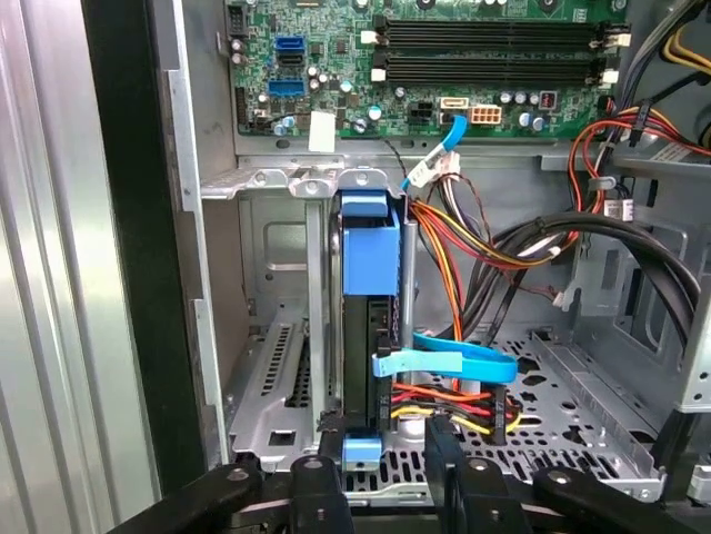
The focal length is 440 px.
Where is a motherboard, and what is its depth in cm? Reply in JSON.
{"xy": [527, 67], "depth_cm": 27.5}
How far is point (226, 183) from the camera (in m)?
0.184
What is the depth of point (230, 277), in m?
0.285
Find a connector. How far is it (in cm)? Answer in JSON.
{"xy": [482, 114], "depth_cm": 27.8}
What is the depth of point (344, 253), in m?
0.167
